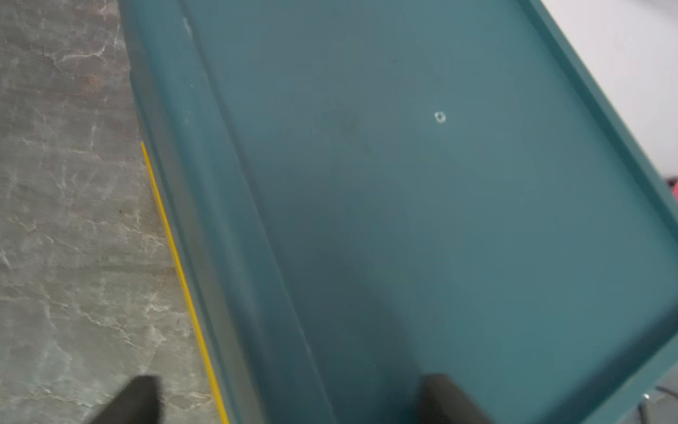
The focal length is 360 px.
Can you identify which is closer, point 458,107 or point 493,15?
point 458,107

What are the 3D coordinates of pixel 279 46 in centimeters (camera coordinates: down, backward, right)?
(-5.4, -12.2, -2.1)

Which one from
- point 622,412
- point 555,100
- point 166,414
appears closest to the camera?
point 622,412

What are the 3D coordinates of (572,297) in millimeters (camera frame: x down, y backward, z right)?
(27, -140, 77)

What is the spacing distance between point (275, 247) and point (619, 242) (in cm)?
13.7

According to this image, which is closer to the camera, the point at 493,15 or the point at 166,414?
the point at 493,15

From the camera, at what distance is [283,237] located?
10.2 cm

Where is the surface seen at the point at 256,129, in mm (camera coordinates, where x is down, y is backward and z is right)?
(-24, -109, -26)

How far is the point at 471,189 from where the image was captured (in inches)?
5.46

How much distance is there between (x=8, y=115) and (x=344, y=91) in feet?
1.038

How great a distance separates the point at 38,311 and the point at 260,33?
262 millimetres

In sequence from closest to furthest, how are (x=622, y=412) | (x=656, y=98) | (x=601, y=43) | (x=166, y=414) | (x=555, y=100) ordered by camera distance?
(x=622, y=412)
(x=555, y=100)
(x=166, y=414)
(x=601, y=43)
(x=656, y=98)

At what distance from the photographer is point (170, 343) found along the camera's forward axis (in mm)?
274

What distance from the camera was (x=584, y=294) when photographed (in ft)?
0.470

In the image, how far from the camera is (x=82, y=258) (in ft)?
0.862

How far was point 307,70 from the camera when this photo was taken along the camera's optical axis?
0.409 ft

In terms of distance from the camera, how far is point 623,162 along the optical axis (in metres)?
0.177

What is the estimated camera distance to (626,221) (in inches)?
6.50

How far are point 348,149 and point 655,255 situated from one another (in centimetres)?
13.0

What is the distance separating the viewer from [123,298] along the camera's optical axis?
267 mm

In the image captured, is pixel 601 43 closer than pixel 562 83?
No

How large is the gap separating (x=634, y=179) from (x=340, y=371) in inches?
6.10

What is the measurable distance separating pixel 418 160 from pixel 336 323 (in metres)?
0.062
